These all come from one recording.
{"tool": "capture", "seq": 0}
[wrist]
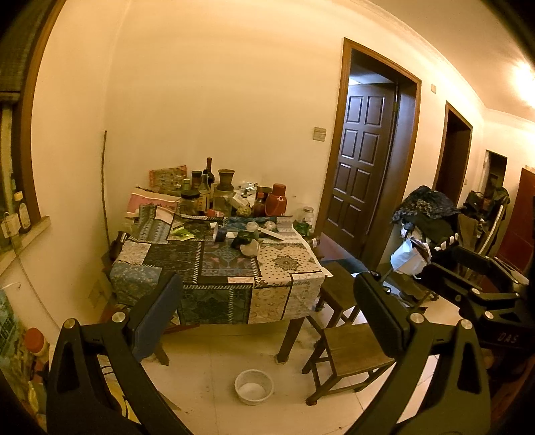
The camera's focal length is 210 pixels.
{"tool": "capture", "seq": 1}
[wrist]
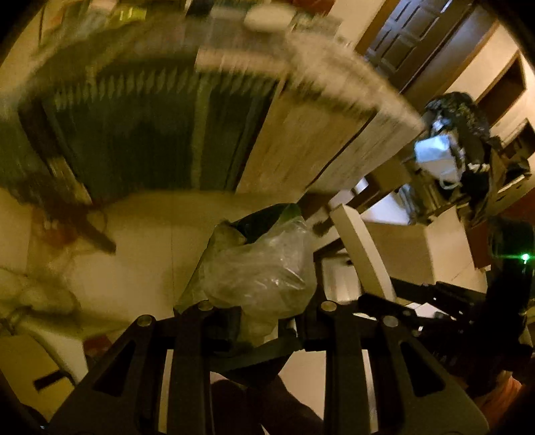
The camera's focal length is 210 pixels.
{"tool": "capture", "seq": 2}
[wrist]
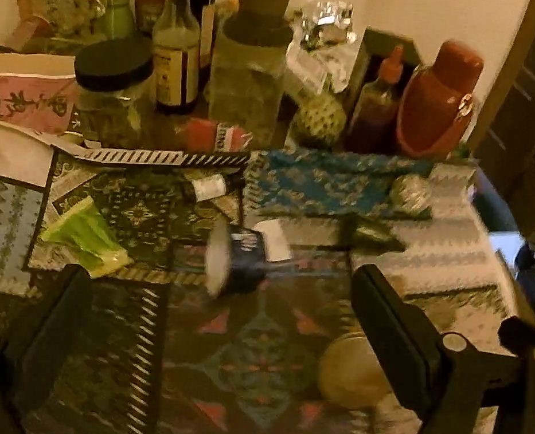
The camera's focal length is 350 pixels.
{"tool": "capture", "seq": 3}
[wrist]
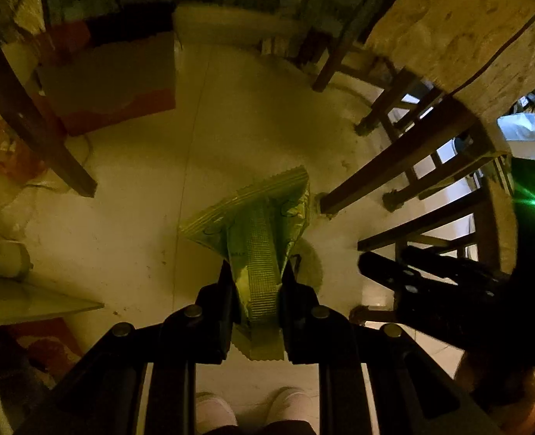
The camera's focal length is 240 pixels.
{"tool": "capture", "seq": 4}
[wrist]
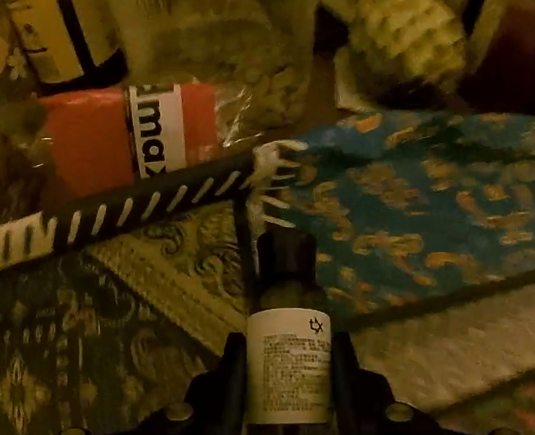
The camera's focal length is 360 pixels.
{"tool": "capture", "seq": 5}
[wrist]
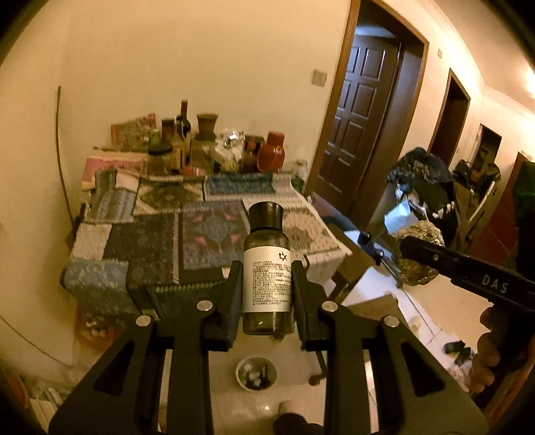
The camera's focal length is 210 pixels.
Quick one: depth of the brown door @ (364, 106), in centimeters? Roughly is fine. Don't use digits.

One hundred fifty-six centimetres

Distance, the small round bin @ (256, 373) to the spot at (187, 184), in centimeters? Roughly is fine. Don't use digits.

Eighty-four centimetres

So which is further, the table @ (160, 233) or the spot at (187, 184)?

The spot at (187, 184)

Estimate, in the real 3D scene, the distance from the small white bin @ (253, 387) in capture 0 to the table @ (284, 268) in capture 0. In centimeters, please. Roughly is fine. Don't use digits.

Sixty-nine centimetres

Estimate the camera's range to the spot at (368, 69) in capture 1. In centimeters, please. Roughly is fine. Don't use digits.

Thirty centimetres

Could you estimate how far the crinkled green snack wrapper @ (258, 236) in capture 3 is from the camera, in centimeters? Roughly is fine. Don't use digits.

Eleven centimetres

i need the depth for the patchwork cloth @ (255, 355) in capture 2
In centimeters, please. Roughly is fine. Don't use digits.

Thirty-one centimetres

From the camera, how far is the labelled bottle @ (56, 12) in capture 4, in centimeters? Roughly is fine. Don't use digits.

Fifteen centimetres

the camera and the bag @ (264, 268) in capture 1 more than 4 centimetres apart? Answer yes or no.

Yes

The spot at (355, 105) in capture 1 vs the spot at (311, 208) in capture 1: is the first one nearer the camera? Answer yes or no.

Yes

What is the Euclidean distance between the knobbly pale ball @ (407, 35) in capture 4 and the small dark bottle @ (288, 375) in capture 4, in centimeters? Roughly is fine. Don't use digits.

Sixteen centimetres

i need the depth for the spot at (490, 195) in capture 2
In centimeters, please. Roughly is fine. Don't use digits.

One hundred fifty-seven centimetres

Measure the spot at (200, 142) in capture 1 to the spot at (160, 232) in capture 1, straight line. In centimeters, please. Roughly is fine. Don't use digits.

Sixty-three centimetres

